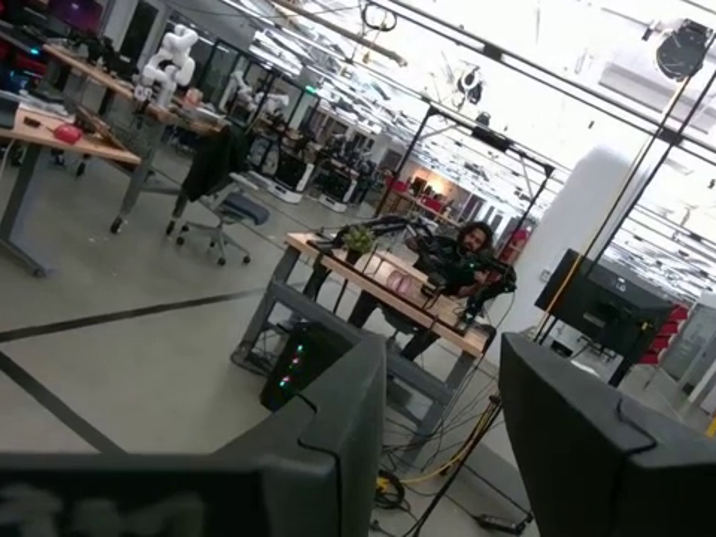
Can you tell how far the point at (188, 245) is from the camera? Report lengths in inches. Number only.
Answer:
164.7
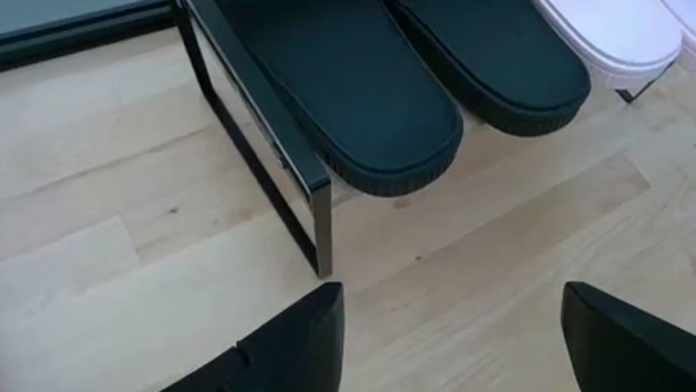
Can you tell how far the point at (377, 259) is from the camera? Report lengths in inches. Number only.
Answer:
16.0
